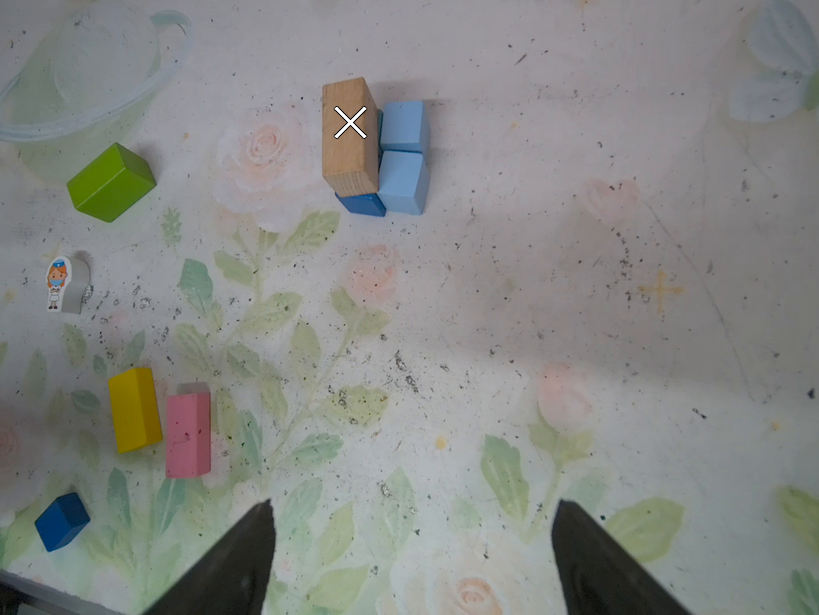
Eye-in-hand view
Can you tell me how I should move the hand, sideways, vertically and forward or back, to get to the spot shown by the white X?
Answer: Left by 3.8 centimetres; up by 9.6 centimetres; forward by 18.9 centimetres.
